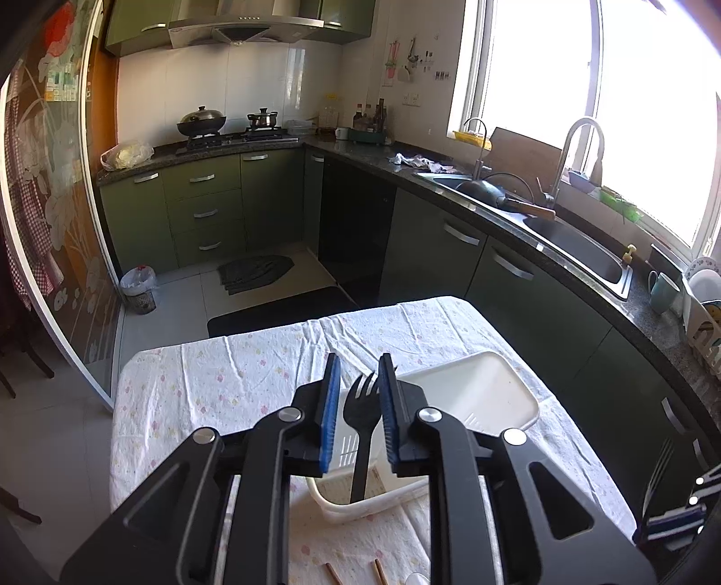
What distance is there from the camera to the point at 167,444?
22.1cm

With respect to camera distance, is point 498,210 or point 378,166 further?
point 378,166

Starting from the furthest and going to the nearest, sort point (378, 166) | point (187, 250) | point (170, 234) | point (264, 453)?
point (187, 250) → point (170, 234) → point (378, 166) → point (264, 453)

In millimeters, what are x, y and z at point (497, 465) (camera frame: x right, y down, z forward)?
(40, 49, 60)

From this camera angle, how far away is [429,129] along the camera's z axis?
1372 mm

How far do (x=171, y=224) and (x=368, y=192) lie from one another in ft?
3.872

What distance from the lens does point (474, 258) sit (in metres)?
0.736

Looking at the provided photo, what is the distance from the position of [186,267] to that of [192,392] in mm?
1614

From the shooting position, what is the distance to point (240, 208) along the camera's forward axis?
61.00 inches

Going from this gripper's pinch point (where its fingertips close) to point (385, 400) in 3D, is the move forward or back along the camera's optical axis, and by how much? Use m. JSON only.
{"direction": "back", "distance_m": 0.039}

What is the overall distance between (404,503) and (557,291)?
0.567 metres

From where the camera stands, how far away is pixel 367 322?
42.4 centimetres

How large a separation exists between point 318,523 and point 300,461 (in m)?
0.211

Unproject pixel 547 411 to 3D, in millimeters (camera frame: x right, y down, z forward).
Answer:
(272, 168, 304)

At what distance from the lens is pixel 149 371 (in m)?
0.291

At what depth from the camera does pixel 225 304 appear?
1.466 meters

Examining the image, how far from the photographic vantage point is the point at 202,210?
4.627 feet

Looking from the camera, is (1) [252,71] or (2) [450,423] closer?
(2) [450,423]

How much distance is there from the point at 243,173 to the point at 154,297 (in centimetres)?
91.2

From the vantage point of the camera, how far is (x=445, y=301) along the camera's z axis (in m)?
0.489

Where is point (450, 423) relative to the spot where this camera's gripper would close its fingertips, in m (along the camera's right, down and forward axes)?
(0.027, 0.003, -0.058)

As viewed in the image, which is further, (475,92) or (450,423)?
(475,92)

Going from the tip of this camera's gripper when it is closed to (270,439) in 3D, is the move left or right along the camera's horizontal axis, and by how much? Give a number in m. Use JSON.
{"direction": "left", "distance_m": 0.024}

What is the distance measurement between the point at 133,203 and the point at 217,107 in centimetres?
93.8

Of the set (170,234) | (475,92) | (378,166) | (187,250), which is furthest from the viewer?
(187,250)

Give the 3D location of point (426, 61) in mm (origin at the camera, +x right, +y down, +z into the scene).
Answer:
(402, -1374, 1161)

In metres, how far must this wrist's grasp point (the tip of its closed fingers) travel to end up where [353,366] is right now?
0.230
